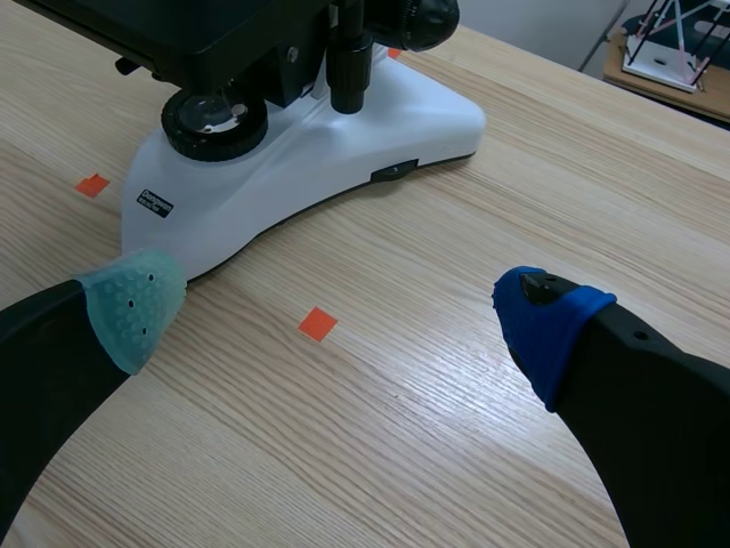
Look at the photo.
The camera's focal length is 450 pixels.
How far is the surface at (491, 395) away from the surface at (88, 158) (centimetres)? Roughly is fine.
approx 36cm
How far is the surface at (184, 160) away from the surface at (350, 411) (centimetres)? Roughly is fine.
approx 19cm
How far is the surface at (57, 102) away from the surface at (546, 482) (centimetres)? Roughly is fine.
approx 49cm
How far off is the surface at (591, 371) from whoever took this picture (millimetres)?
That's 88mm.
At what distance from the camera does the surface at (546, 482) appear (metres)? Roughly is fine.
It's about 0.26m away.
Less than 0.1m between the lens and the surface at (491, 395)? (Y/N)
N.
